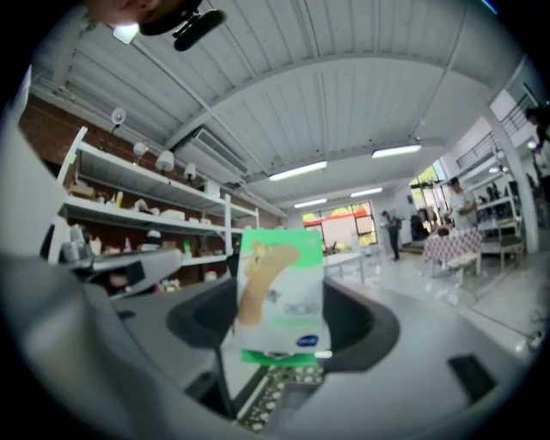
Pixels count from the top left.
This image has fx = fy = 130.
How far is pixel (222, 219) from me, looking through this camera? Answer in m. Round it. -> Roughly 2.7 meters.
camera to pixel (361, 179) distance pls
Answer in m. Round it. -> Pixel (361, 179) sits about 3.9 meters away.
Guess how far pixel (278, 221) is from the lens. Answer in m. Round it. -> The depth is 6.2 meters.
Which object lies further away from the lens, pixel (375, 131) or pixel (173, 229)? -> Farther: pixel (375, 131)
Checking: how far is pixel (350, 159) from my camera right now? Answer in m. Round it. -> Approximately 2.5 meters.
